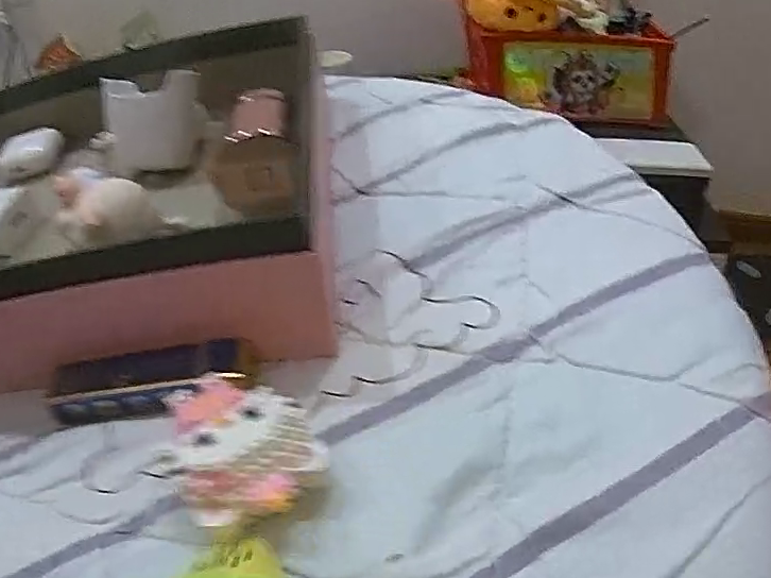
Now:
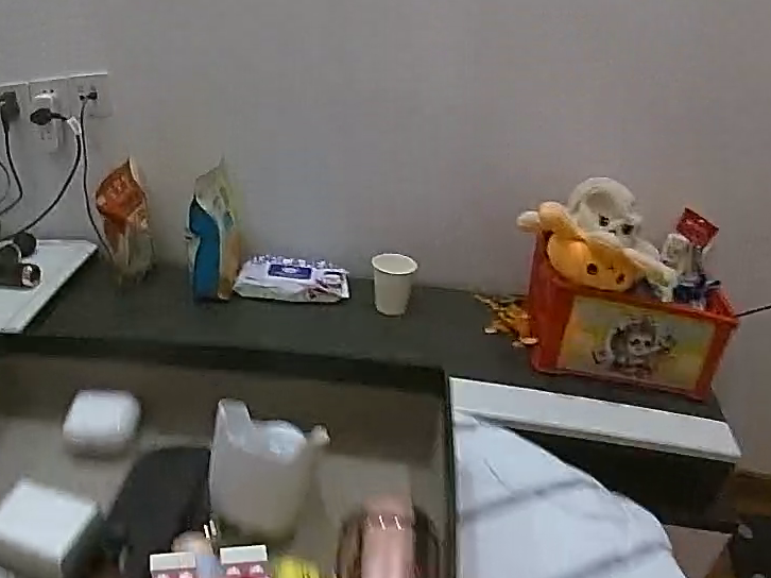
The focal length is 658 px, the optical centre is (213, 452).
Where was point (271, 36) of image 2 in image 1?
out of view
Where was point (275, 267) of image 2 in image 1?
hidden
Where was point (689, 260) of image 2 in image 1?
[618, 3]
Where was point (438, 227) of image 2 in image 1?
[363, 24]
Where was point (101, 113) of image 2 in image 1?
[23, 1]
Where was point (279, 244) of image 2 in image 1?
hidden
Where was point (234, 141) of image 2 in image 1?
out of view
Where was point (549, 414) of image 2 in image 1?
hidden
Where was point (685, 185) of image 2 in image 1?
out of view
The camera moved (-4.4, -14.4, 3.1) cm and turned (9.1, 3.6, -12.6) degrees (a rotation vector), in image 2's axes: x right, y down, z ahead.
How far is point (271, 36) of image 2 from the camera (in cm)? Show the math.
Match in image 1: out of view, so can't triangulate
Estimated depth: about 93.1 cm
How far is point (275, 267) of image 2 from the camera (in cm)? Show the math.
Match in image 1: hidden, so can't triangulate
Estimated depth: about 115.6 cm
